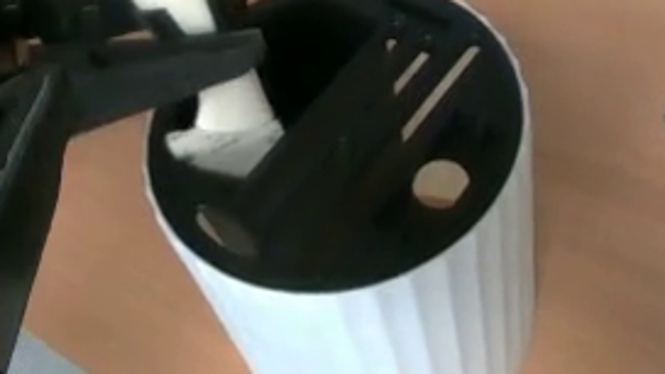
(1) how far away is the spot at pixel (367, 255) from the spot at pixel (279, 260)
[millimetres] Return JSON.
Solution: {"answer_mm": 30}
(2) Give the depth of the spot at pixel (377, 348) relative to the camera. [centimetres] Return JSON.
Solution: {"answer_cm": 30.8}
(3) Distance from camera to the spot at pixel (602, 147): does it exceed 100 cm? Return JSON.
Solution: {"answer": false}
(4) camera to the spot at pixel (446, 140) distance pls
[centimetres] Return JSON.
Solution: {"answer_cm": 29.1}
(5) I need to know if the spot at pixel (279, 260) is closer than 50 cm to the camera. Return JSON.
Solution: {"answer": true}
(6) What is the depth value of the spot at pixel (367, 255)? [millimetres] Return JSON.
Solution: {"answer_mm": 273}
